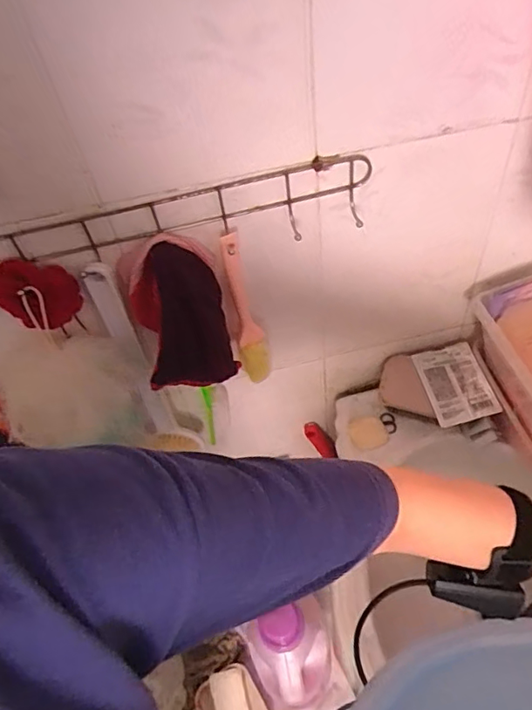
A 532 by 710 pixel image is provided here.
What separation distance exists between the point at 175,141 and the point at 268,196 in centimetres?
9.9

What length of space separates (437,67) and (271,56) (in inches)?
5.45

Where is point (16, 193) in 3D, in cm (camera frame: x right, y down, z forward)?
(-20.7, -13.4, 44.5)

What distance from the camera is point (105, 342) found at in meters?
0.555

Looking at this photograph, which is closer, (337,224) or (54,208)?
(54,208)

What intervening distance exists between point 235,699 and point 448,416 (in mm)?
583

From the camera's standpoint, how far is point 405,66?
0.417 m

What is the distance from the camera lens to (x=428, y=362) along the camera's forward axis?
706 mm

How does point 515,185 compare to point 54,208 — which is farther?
point 515,185

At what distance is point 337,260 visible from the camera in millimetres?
568

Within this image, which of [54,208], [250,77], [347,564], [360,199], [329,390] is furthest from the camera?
[329,390]

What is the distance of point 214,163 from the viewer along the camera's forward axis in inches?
17.70

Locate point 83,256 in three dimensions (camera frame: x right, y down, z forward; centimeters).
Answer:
(-17.1, -9.2, 50.2)

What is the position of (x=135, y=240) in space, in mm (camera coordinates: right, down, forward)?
(-121, -107, 498)

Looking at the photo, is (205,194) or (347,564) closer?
(347,564)

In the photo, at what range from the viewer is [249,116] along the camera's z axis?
42.0cm

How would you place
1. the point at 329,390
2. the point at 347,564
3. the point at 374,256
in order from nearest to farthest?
the point at 347,564 → the point at 374,256 → the point at 329,390

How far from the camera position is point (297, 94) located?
417 millimetres

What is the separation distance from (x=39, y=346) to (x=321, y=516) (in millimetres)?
373

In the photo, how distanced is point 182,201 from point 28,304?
0.178 m

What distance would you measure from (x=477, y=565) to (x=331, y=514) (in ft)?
0.499

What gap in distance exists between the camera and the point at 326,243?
1.791 ft

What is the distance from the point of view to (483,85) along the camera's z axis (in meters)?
0.446
